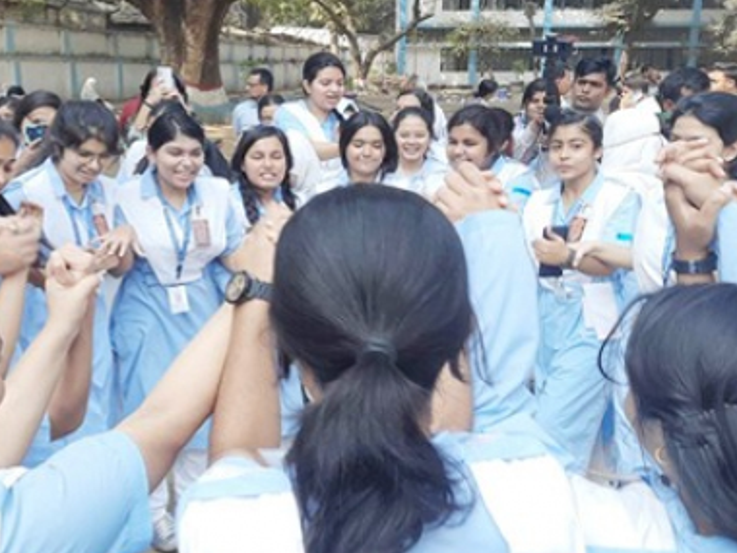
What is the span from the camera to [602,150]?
401 cm

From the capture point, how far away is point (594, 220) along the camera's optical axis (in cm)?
338

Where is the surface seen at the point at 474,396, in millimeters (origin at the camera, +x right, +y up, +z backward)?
(156, -180, -1461)

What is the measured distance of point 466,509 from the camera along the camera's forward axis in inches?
41.4

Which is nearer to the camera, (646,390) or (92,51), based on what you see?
(646,390)

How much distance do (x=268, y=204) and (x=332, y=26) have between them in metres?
23.4

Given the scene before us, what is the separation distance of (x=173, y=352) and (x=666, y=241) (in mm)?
1722

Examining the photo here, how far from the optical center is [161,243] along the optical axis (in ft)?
10.9

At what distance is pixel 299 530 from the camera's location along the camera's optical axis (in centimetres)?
103

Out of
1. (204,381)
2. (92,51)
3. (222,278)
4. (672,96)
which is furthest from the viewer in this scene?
(92,51)

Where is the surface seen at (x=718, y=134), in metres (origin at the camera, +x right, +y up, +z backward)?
(1.09, 0.44, -3.14)

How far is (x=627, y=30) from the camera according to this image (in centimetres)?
3333

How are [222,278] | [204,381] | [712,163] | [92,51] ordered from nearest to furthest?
[204,381], [712,163], [222,278], [92,51]

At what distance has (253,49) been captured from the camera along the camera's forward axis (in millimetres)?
29144

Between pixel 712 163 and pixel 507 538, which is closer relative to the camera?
pixel 507 538

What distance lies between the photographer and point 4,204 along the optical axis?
10.4 ft

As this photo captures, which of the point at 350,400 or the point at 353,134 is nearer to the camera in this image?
the point at 350,400

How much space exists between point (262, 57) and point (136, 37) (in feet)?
18.1

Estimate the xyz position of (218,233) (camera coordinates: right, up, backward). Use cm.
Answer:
(-53, 15, -341)

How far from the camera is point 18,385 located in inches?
54.4

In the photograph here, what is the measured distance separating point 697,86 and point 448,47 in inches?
1172

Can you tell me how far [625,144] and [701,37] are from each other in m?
34.0

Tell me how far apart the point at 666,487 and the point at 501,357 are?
342 millimetres
